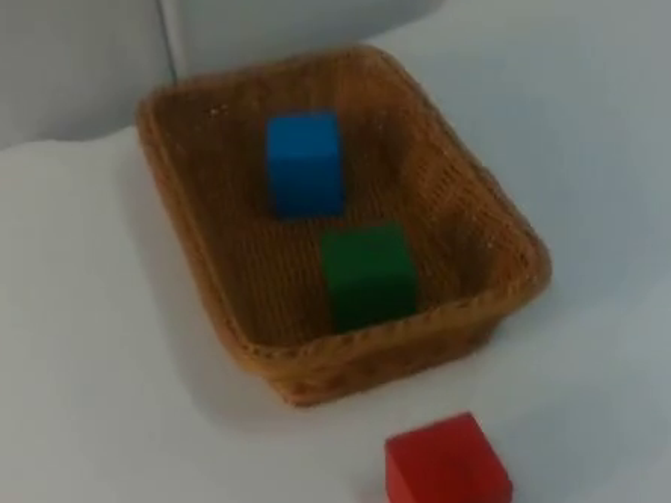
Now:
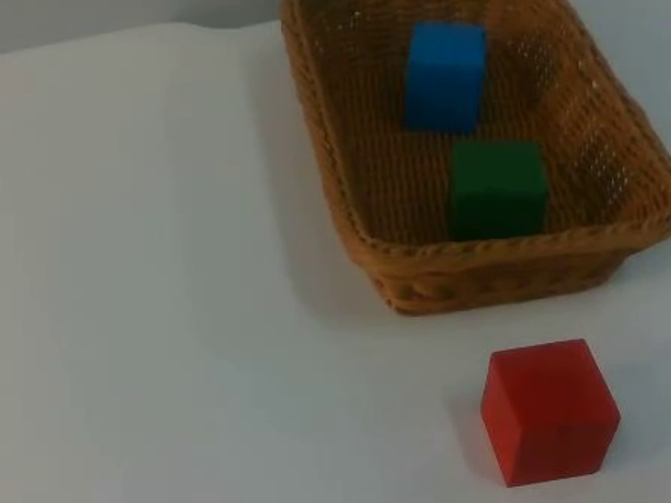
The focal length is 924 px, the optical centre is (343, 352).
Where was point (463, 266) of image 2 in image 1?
[345, 359]
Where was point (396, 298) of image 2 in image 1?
[290, 394]
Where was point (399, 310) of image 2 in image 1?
[296, 403]
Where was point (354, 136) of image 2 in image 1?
[228, 234]
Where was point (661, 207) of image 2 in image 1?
[522, 270]
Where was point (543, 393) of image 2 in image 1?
[438, 474]
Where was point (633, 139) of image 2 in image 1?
[489, 205]
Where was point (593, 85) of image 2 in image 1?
[444, 155]
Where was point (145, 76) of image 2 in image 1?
[13, 201]
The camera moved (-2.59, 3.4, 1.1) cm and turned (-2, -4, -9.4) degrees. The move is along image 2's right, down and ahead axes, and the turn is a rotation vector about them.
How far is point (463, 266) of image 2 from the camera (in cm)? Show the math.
Match in image 1: (345, 359)
Lens distortion: small
Corrected for the turn = (345, 359) rotated by (2, 4, 9.4) degrees = (411, 332)
Parallax in y = 332 - 266 = 66 px
Pixels from centre = 332 - 352 = -20 px
Depth = (focal length · move down - pixels from centre · move ahead) / parallax = (924 · 3.4 - (-20) · 1.1) / 66 = (3141.6 - (-22)) / 66 = 3163.6 / 66 = 47.9 cm
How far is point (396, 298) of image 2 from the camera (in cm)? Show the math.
Match in image 1: (290, 394)
Lens distortion: small
Corrected for the turn = (290, 394) rotated by (2, 4, 9.4) degrees = (351, 358)
Parallax in y = 358 - 298 = 60 px
Pixels from centre = 358 - 352 = 6 px
Depth = (focal length · move down - pixels from centre · move ahead) / parallax = (924 · 3.4 - 6 · 1.1) / 60 = (3141.6 - 6.6) / 60 = 3135 / 60 = 52.2 cm
